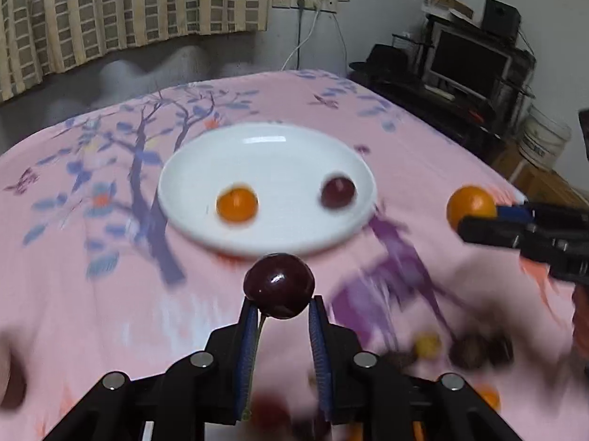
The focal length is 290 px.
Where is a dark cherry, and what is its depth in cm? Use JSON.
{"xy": [279, 282], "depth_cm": 10.7}
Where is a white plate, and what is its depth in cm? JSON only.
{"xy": [284, 161], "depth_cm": 39.5}
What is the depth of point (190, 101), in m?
0.51
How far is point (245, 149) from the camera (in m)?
0.40
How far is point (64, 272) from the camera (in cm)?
24.0
